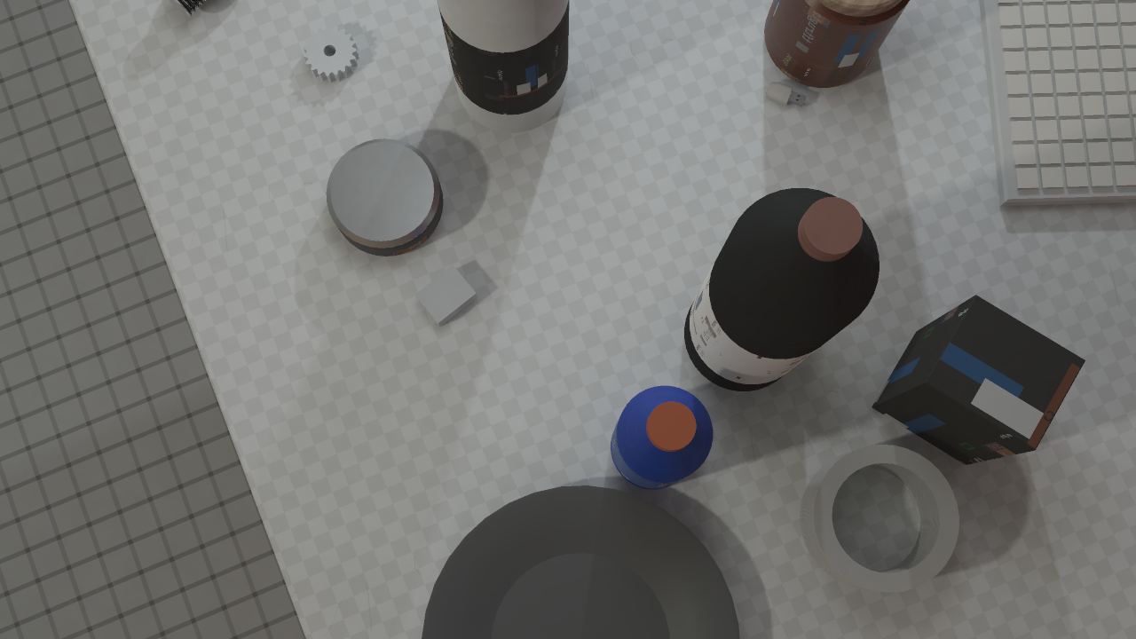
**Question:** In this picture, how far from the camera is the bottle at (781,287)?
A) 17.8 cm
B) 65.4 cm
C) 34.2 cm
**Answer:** B

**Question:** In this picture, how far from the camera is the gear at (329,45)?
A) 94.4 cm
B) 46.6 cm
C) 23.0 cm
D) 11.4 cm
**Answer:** A

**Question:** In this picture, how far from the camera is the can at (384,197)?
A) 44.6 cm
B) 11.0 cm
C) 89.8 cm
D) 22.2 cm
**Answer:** C

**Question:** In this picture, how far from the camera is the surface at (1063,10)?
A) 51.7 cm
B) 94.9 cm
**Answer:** B

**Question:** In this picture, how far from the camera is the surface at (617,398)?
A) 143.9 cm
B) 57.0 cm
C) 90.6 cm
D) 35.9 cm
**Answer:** C

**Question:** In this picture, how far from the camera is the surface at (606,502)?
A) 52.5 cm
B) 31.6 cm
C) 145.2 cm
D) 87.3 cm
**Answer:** D

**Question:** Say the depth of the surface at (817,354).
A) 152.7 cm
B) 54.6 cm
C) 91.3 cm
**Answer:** C

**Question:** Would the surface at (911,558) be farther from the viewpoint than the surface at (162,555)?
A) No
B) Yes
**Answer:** A

